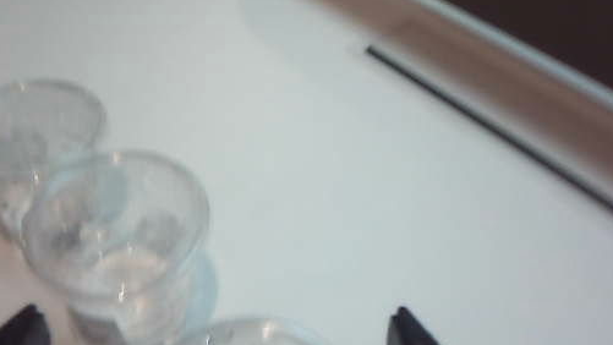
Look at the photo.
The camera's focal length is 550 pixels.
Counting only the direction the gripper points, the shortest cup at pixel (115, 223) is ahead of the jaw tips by 14.8 centimetres.
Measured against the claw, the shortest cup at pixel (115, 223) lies left.
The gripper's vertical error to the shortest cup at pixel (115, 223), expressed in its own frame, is 11.5 centimetres down.
